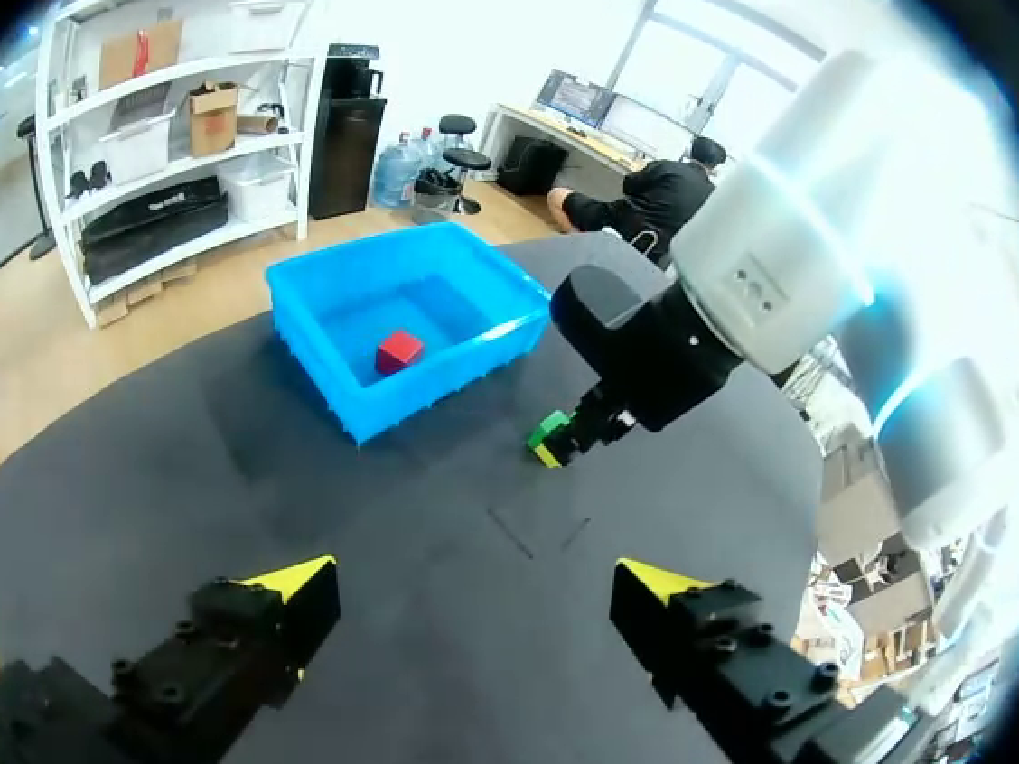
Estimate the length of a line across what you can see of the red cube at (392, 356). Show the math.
True size ≈ 4.2 cm
Opposite edges: (378, 371), (413, 337)
Size in pixels = √((413 − 378)² + (371 − 337)²) = 49 px
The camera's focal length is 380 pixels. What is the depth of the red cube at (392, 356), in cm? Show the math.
Depth = focal length × true size ÷ size in pixels = 380 × 4.2 ÷ 49 = 32.6 cm
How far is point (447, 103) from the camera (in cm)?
172.0
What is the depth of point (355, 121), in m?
1.32
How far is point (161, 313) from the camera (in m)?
1.10
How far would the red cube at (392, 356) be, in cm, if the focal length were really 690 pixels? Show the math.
Depth = focal length × true size ÷ size in pixels = 690 × 4.2 ÷ 49 = 59.1 cm
